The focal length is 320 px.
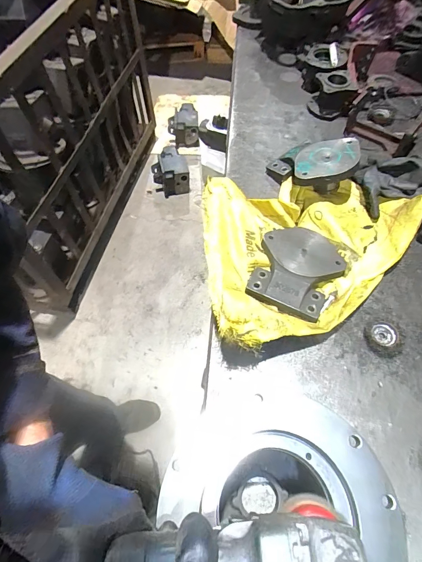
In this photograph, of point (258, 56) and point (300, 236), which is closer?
point (300, 236)

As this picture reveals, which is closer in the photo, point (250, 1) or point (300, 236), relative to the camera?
point (300, 236)

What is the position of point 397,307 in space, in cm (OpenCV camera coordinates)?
(36.2, 5.1, 61.9)

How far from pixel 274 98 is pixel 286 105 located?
46 millimetres

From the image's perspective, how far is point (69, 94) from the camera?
1.187 m

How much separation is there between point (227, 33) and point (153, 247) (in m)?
1.852

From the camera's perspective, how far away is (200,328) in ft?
4.503

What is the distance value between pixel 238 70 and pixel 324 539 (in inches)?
48.81

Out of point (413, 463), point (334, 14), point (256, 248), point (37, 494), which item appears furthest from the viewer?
point (334, 14)

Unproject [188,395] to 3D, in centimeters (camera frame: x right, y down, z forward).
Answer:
(-8.6, 43.7, 122.6)

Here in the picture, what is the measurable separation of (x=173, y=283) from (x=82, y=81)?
35.24 inches

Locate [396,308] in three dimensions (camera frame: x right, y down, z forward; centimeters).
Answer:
(35.8, 5.3, 61.5)

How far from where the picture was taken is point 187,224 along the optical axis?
1704 millimetres

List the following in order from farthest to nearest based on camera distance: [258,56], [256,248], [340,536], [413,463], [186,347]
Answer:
[186,347]
[258,56]
[256,248]
[413,463]
[340,536]

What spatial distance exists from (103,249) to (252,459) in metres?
1.418

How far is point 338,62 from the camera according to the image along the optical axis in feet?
3.002

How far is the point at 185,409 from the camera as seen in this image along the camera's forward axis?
1205 millimetres

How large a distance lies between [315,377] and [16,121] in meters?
1.284

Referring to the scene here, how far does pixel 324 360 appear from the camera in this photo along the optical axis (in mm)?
575

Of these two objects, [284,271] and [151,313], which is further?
[151,313]

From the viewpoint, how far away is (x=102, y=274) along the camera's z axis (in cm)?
153.6

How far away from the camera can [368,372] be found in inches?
22.12

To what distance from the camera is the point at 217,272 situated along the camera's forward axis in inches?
23.44
